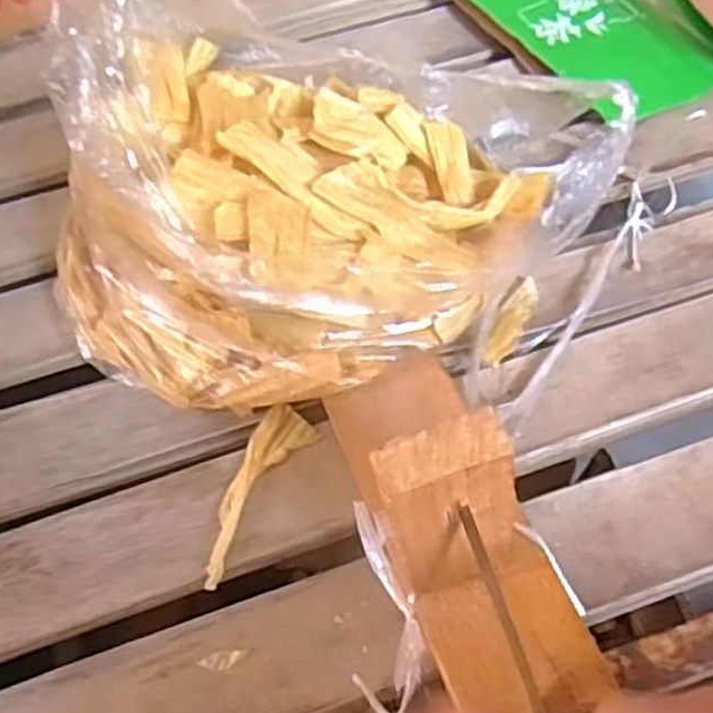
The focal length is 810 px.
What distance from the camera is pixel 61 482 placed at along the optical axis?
401mm

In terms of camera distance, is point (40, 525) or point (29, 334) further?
point (29, 334)

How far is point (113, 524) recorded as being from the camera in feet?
1.255

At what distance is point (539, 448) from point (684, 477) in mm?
67

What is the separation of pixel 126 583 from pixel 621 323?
27.5 cm

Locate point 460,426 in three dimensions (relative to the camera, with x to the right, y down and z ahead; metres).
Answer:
(0.033, 0.022, 0.251)

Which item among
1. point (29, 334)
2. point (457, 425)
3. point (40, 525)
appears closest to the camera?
point (457, 425)

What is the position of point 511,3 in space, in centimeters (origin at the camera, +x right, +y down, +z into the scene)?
(10.4, -23.5, 55.4)

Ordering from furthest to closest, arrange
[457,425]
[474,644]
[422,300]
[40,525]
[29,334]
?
[29,334], [40,525], [422,300], [474,644], [457,425]

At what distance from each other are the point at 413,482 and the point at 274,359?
0.480ft

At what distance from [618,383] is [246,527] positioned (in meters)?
0.193

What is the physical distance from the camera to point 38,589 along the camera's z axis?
1.204 ft

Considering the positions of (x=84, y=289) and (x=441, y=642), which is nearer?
(x=441, y=642)

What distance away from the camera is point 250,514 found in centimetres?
37.5

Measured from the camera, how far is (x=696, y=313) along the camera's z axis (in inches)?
16.29

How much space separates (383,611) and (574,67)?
1.206ft

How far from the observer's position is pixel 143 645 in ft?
1.137

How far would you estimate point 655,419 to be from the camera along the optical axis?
1.260 feet

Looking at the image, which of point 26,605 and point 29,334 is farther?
point 29,334

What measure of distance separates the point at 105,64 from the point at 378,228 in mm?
126

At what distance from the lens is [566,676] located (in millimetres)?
301

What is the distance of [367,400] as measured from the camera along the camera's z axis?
0.374 metres

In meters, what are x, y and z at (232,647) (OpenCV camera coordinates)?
(-0.053, 0.125, 0.343)
